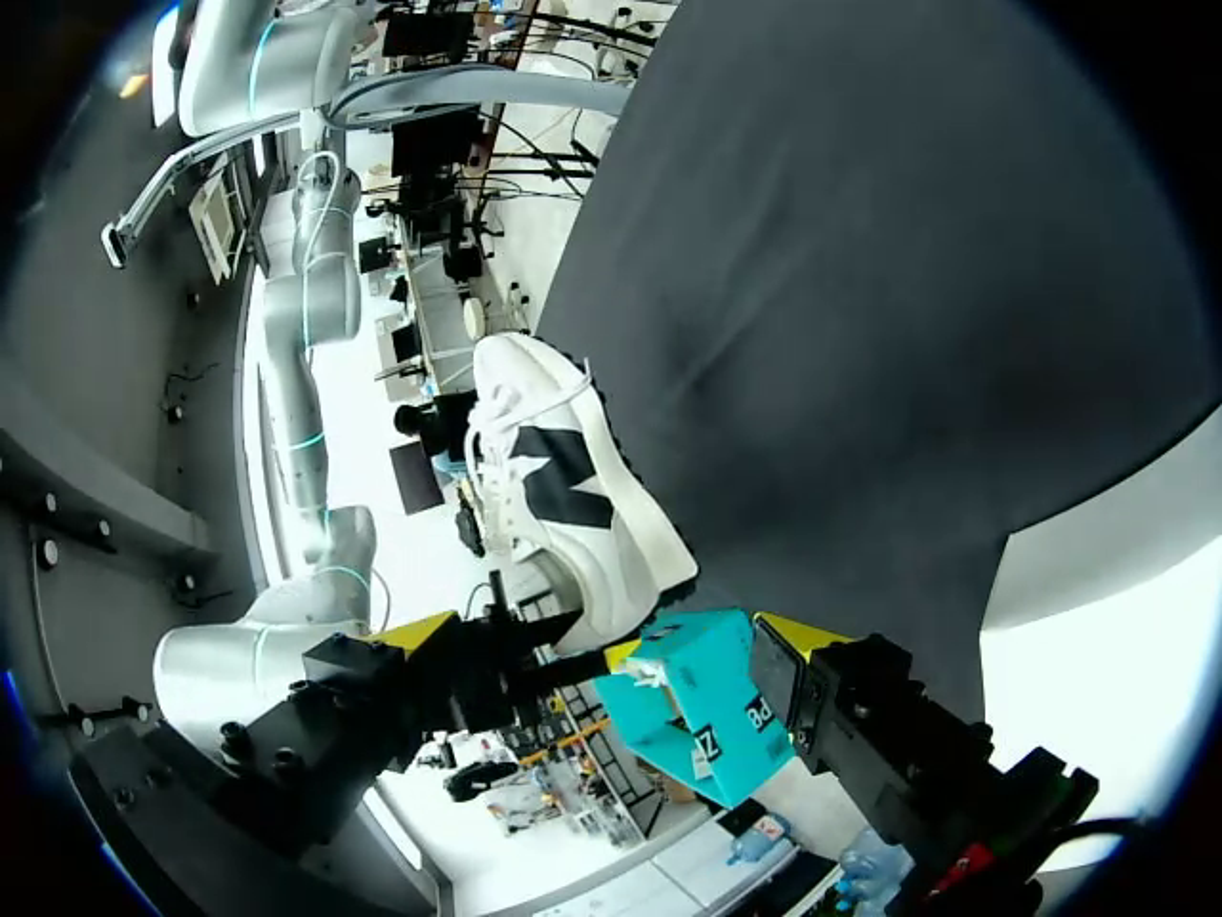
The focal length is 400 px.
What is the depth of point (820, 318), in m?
0.320
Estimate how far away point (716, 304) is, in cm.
42.4
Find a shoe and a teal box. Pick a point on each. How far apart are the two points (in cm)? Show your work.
Shoe: pixel (558, 488), depth ≈ 29.2 cm
Teal box: pixel (701, 725), depth ≈ 45.2 cm
Gap across the image ≈ 36.7 cm
Depth gap = 45.2 - 29.2 = 16.0 cm
Straight-line distance = √(gap across the image² + depth gap²) = √(36.7² + 16.0²) = 40.0 cm
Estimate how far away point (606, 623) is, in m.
0.278
